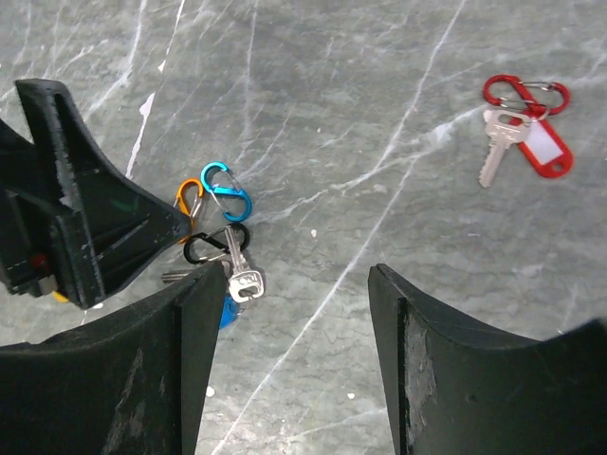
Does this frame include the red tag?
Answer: Yes
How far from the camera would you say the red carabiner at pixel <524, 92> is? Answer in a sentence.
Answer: The camera's distance to the red carabiner at pixel <524, 92> comes out to 24.1cm.
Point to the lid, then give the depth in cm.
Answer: I don't see the lid anywhere in the frame.
